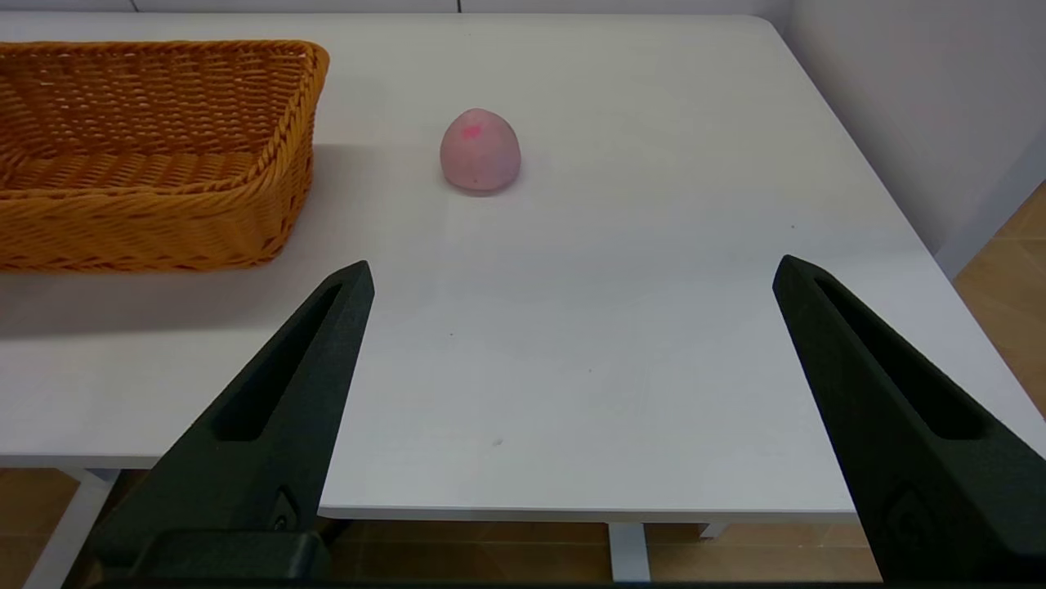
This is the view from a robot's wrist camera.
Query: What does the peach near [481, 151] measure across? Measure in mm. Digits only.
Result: 60
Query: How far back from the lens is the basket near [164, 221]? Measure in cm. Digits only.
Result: 30.7
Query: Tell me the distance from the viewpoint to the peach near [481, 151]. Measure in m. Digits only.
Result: 0.382
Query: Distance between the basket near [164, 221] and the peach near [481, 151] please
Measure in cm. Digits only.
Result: 20.4
